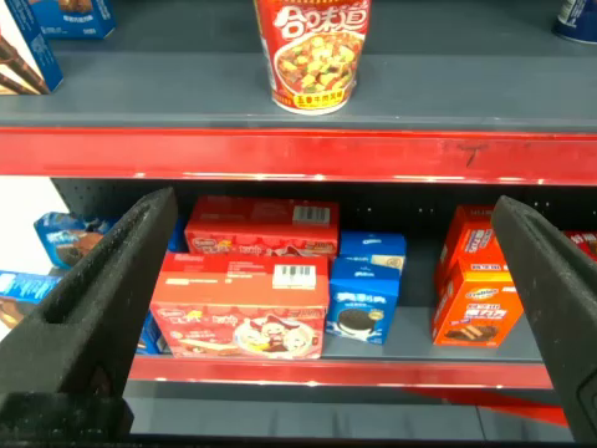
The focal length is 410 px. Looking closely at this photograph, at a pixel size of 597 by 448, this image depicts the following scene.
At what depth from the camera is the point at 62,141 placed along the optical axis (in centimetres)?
32.4

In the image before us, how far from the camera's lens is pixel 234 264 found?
1.767 feet

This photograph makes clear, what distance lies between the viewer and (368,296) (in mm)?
546

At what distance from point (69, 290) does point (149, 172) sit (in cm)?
26.3

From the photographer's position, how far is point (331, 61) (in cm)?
30.0

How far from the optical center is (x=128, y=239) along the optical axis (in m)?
0.10

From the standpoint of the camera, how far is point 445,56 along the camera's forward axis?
39.7cm

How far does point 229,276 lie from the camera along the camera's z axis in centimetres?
52.6

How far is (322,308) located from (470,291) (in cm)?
19.4

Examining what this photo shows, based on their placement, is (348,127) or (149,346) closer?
(348,127)

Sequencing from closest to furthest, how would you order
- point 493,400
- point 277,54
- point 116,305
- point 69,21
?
point 116,305 < point 277,54 < point 69,21 < point 493,400

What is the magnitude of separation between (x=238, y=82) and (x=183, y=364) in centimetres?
43.2

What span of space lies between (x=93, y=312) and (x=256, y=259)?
0.47 m

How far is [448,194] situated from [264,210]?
0.33m

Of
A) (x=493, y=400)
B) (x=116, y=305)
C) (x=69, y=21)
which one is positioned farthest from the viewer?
(x=493, y=400)

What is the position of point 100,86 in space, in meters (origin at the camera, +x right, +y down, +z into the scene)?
(-0.175, -0.121, 0.359)

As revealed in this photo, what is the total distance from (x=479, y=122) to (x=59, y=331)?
1.051 feet

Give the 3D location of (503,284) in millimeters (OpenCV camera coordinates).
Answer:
(258, 76, 507)

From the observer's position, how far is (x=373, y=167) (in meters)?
0.32

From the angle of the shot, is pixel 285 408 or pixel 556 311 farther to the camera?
pixel 285 408

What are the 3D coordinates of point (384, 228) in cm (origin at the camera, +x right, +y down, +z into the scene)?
(16.2, 0.8, 76.1)

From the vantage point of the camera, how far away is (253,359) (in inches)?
23.47

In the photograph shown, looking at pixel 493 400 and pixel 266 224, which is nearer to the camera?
pixel 266 224
